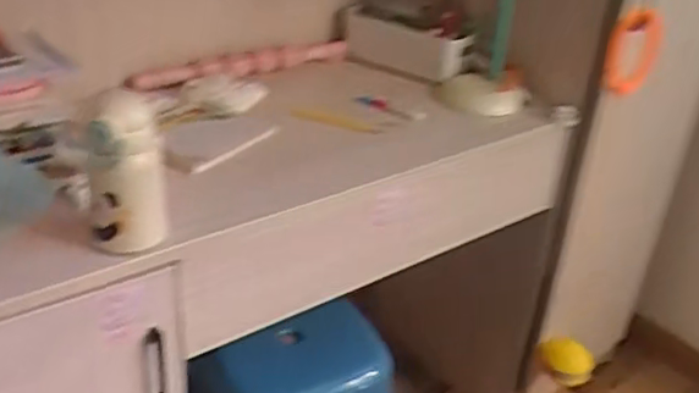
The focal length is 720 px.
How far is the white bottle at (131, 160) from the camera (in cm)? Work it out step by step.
Endpoints: (118, 88), (129, 253)
Actual size ≈ 18.6 cm
Size in the image = √((129 - 118)² + (253 - 88)²) = 165 px
Depth = focal length × actual size / size in the image = 720 × 18.6 / 165 = 81.2 cm
